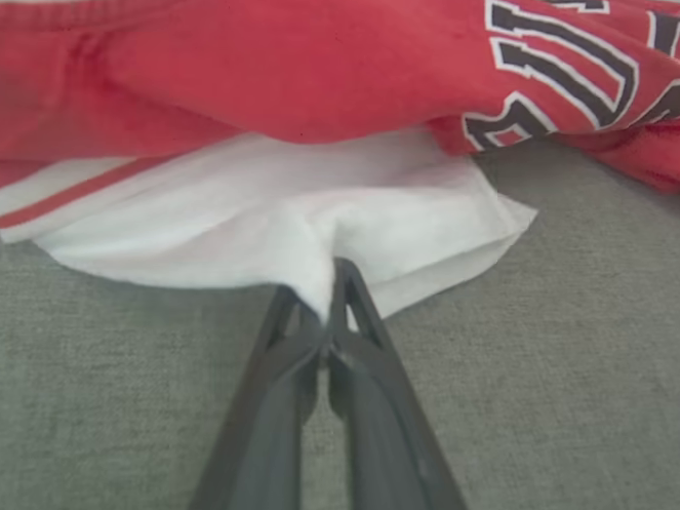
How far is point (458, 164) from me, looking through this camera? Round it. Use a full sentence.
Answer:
Relative to the camera, point (458, 164) sits at a depth of 17 cm.
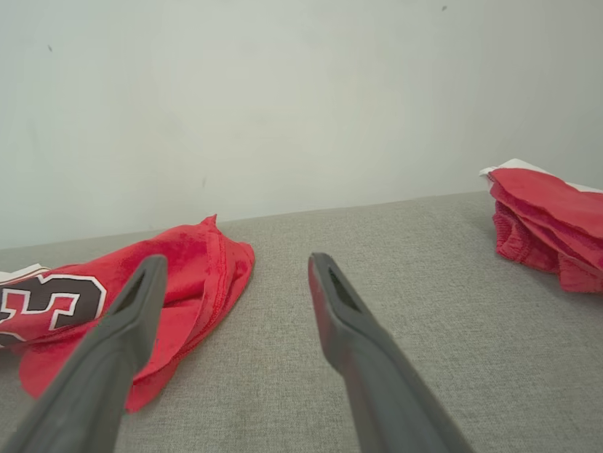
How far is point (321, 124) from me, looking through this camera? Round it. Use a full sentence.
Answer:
Relative to the camera, point (321, 124) sits at a depth of 58 cm.
